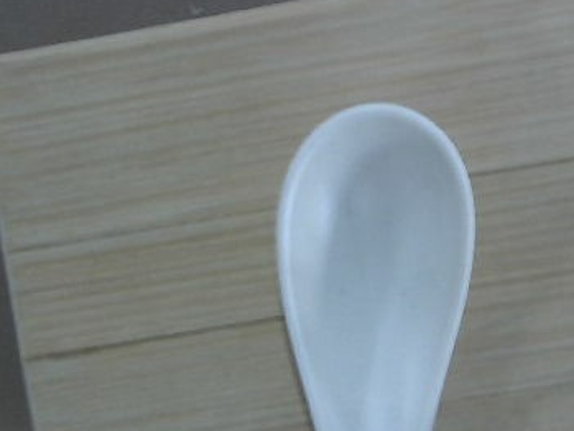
[request] What's the range from the camera to the point at (185, 204)?
a. 12 in
b. 6 in
c. 4 in
d. 9 in
[reply] b
[request] The point at (27, 170) is how far from the camera?
a. 6 in
b. 3 in
c. 2 in
[reply] a
[request] How far from the point at (280, 412) is the point at (291, 55)?
a. 6 in
b. 3 in
[reply] b
